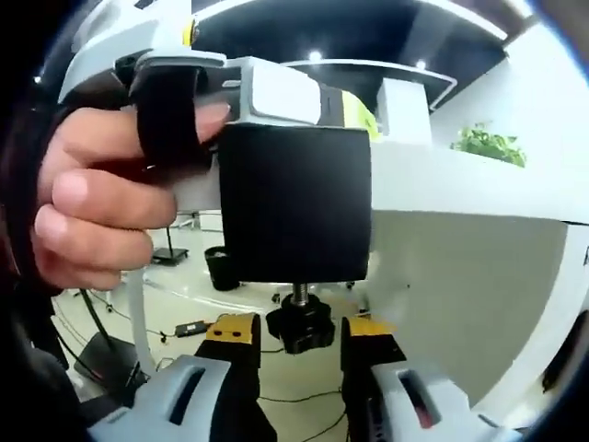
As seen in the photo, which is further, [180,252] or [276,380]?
[180,252]

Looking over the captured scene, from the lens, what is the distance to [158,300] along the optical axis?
99.8 centimetres

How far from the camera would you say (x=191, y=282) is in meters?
1.33

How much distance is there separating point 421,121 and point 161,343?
3821 mm

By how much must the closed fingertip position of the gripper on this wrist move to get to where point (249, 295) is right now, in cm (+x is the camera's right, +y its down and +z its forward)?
(-37.3, 44.8, 110.8)

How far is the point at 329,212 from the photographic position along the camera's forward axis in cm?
6.2

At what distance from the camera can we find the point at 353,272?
66mm

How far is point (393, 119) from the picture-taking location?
2471 millimetres

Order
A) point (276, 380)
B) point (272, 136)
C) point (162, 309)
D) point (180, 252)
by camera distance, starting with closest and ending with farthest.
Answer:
point (272, 136), point (276, 380), point (162, 309), point (180, 252)

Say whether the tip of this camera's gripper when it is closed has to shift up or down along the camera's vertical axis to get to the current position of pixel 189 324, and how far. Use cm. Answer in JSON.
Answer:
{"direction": "down", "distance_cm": 49.9}

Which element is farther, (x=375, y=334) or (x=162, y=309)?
(x=162, y=309)

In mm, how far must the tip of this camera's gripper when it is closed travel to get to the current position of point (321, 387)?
735

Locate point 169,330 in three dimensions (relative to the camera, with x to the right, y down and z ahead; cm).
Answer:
(-72.8, 59.4, 75.8)

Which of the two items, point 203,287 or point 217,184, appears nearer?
point 217,184

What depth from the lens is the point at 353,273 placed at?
6.6 centimetres

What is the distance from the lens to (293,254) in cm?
6.5

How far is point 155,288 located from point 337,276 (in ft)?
5.45

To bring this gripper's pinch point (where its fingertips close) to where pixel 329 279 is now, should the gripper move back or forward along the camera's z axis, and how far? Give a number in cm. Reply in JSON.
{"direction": "back", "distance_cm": 6.1}

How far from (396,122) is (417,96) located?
736 millimetres

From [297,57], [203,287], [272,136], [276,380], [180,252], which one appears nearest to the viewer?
[272,136]

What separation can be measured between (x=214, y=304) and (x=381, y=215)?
3.611 feet

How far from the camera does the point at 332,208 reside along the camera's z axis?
0.202 feet

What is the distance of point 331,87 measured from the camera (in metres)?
0.08

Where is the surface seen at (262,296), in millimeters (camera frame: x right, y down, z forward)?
(-267, 503, 1217)

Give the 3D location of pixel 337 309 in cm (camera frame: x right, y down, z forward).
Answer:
(20.1, 51.3, 104.2)

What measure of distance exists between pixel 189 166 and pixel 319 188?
0.157ft

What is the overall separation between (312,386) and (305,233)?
2.671ft
